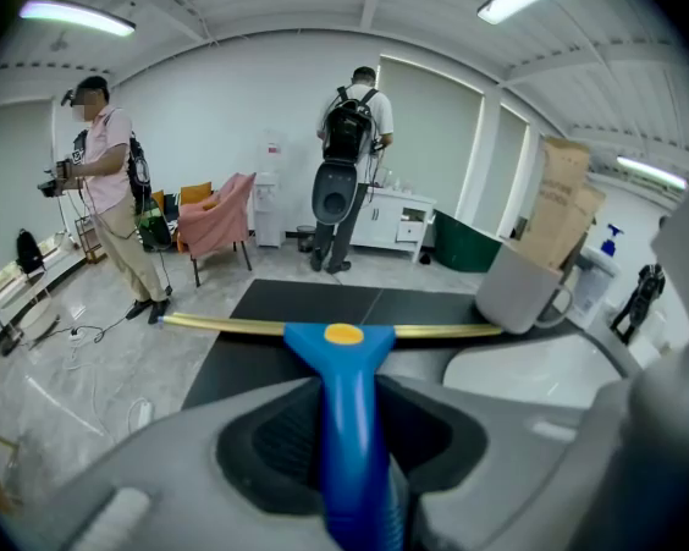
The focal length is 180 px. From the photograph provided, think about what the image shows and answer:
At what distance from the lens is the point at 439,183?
7.973 feet

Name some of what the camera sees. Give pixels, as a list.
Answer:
- squeegee (341, 342)

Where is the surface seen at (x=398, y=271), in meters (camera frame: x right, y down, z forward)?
(0.616, -0.045, 2.048)

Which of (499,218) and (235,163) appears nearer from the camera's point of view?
(235,163)

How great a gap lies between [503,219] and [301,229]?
3.470 metres

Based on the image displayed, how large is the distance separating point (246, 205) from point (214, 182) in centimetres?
113.1

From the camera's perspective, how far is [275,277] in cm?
165.2

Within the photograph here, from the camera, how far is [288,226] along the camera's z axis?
8.124ft

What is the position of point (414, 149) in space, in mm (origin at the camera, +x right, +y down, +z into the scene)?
(945, -1722, 2181)

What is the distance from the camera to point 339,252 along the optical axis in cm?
173.0

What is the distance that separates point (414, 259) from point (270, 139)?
2187 millimetres

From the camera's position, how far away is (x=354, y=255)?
2231mm

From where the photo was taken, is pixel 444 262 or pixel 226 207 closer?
pixel 226 207

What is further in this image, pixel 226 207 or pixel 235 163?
pixel 235 163

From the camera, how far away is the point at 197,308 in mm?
1168

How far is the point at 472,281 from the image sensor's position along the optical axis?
2111mm

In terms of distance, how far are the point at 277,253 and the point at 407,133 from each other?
2281mm

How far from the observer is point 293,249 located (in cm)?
220.4
